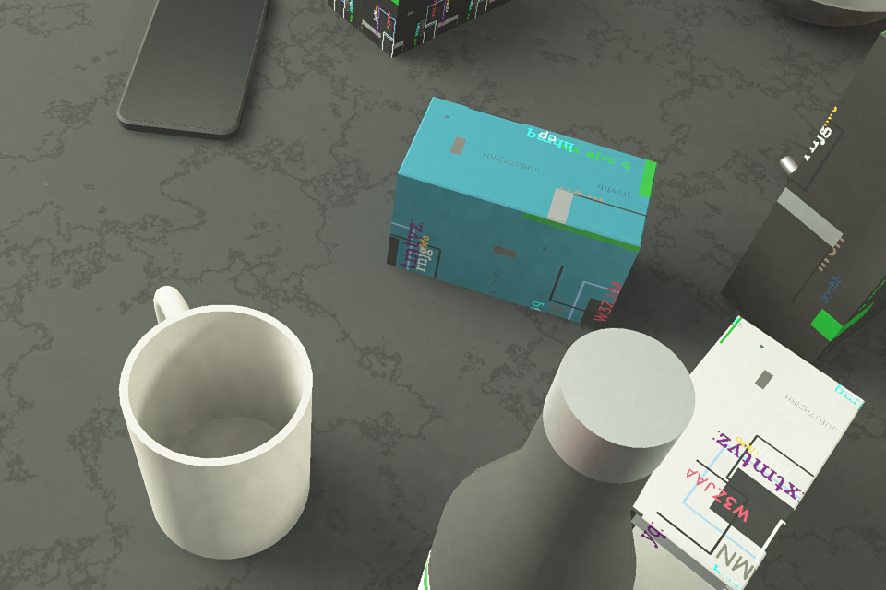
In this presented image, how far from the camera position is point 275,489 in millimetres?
360

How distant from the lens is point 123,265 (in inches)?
18.97

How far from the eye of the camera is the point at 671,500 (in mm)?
356

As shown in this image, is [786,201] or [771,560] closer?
[771,560]

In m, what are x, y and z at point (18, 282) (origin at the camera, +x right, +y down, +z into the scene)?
(-0.217, -0.006, 0.467)

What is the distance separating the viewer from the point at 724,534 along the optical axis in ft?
1.15

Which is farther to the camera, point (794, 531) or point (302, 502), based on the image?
point (794, 531)

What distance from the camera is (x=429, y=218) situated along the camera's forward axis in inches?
18.36

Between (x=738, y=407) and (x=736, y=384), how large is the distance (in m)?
0.01

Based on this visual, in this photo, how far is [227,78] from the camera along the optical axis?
566mm

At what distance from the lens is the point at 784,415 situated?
0.39m

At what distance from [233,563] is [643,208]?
25.5 cm

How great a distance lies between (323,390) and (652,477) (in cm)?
17.1

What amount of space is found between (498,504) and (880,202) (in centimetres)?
27.0

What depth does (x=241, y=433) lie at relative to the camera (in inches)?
16.84

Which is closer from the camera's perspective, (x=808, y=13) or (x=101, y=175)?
(x=101, y=175)

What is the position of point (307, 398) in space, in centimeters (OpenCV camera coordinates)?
(-5.1, 3.9, 34.5)

